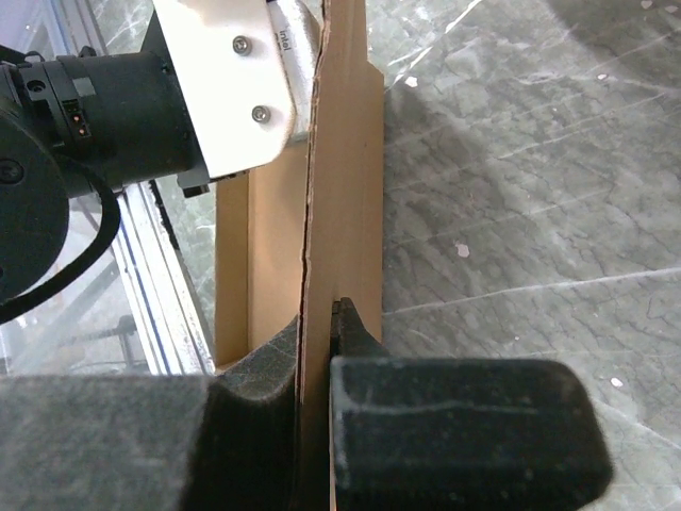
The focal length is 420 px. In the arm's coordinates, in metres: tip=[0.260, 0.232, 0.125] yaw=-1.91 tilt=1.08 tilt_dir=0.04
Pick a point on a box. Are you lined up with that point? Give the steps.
Box: at (266, 247)
Where the gripper would land if lowered vertically: (454, 294)
Error right in the picture ≈ -0.137 m
Error up in the picture ≈ 0.032 m
Picture right, in the arm's axes = (cos(yaw), sin(yaw)) = (cos(-1.91), sin(-1.91)) = (-0.333, -0.943)
Picture up, in the arm's axes = (-sin(yaw), cos(yaw)) = (0.943, -0.333)
Move = error right * picture right + error up * picture up = -0.137 * (-0.333, -0.943) + 0.032 * (0.943, -0.333) = (0.076, 0.119) m
New position = tip + move = (0.260, 0.232) + (0.076, 0.119) = (0.336, 0.351) m
Distance to move = sqrt(0.076^2 + 0.119^2) = 0.141 m
Lined up (within 0.02 m)? 0.141 >= 0.02, so no
